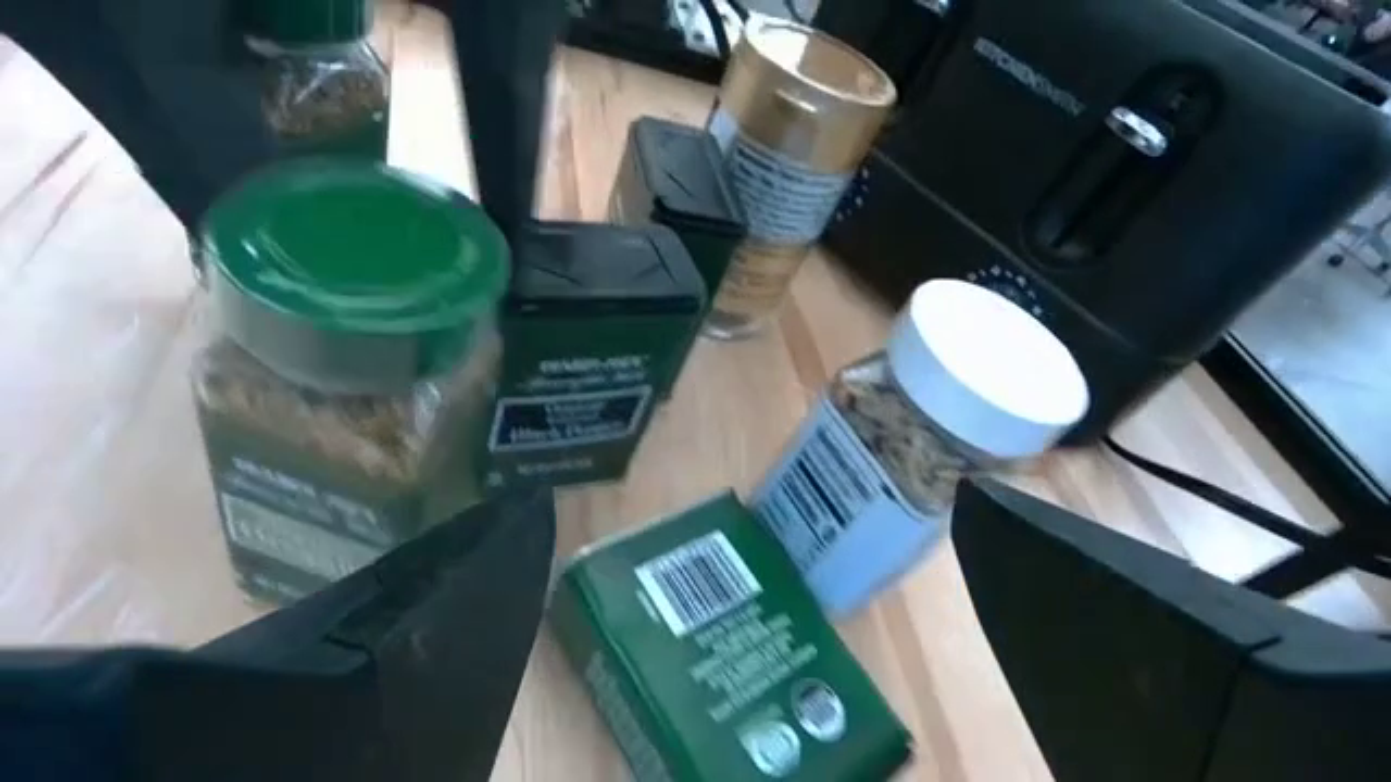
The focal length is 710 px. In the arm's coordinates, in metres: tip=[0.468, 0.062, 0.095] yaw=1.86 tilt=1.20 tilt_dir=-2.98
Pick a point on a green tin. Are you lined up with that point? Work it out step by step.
Green tin: at (729, 633)
Where the gripper would land if it went straight down: (639, 702)
Offset right in the image ≈ 0.021 m
Offset up in the image ≈ 0.018 m
Image right, in the arm's axes = (cos(yaw), sin(yaw)) = (cos(1.86), sin(1.86)) = (-0.285, 0.958)
Image up, in the arm's axes = (-sin(yaw), cos(yaw)) = (-0.958, -0.285)
Move = offset right × image right + offset up × image up = 0.021 × (-0.285, 0.958) + 0.018 × (-0.958, -0.285) = (-0.023, 0.015) m
Goal = tip + move = (0.468, 0.062) + (-0.023, 0.015) = (0.445, 0.077) m
Distance to move = √((-0.023)² + 0.015²) = 0.027 m
Lined up (within 0.02 m)? 0.027 ≥ 0.02, so no
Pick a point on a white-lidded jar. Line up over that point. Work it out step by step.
White-lidded jar: at (946, 424)
Where the gripper would land if it went straight down: (639, 702)
Offset right in the image ≈ 0.048 m
Offset up in the image ≈ 0.038 m
Image right, in the arm's axes = (cos(yaw), sin(yaw)) = (cos(1.86), sin(1.86)) = (-0.285, 0.958)
Image up, in the arm's axes = (-sin(yaw), cos(yaw)) = (-0.958, -0.285)
Move = offset right × image right + offset up × image up = 0.048 × (-0.285, 0.958) + 0.038 × (-0.958, -0.285) = (-0.050, 0.035) m
Goal = tip + move = (0.468, 0.062) + (-0.050, 0.035) = (0.418, 0.097) m
Distance to move = √((-0.050)² + 0.035²) = 0.061 m
Lined up already (within 0.02 m)? 0.061 ≥ 0.02, so no
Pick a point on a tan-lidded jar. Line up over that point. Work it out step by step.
Tan-lidded jar: at (794, 131)
Where the gripper would land if it went straight down: (639, 702)
Offset right in the image ≈ 0.025 m
Offset up in the image ≈ 0.161 m
Image right, in the arm's axes = (cos(yaw), sin(yaw)) = (cos(1.86), sin(1.86)) = (-0.285, 0.958)
Image up, in the arm's axes = (-sin(yaw), cos(yaw)) = (-0.958, -0.285)
Move = offset right × image right + offset up × image up = 0.025 × (-0.285, 0.958) + 0.161 × (-0.958, -0.285) = (-0.161, -0.022) m
Goal = tip + move = (0.468, 0.062) + (-0.161, -0.022) = (0.307, 0.040) m
Distance to move = √((-0.161)² + (-0.022)²) = 0.162 m
Lined up already (within 0.02 m)? 0.162 ≥ 0.02, so no
